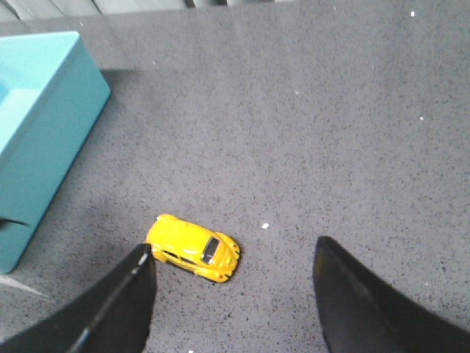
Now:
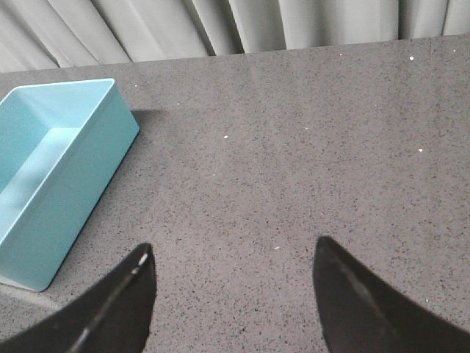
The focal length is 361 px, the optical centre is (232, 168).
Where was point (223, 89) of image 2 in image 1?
[204, 46]
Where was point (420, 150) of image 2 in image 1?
[421, 118]
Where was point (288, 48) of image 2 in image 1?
[277, 1]
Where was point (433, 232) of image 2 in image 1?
[434, 209]
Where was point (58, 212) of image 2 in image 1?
[19, 188]
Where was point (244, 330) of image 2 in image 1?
[229, 316]
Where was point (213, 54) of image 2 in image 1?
[192, 6]
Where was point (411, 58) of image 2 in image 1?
[412, 14]
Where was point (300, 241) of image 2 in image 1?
[290, 219]
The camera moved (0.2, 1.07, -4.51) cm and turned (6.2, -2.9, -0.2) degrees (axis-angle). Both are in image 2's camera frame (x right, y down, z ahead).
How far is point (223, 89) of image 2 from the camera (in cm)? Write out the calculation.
Match in image 1: (204, 46)
Lens distortion: small
With the camera's turn undone = (204, 46) rotated by (-6.2, 2.9, 0.2) degrees = (223, 88)
Disparity in y = 88 - 89 = -1 px, too small to triangulate
Depth ≈ 63.8 cm
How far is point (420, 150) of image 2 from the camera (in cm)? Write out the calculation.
Match in image 1: (421, 118)
Lens distortion: small
With the camera's turn undone = (421, 118) rotated by (-6.2, 2.9, 0.2) degrees = (443, 157)
Disparity in x = 443 - 420 = 23 px
Pixels from centre = 443 - 232 = 211 px
Depth = (focal length · move right - pixels from centre · move ahead) / disparity = (361 · 0.2 - 211 · (-4.51)) / 23 = (72.2 - (-951.61)) / 23 = 1023.81 / 23 = 44.5 cm
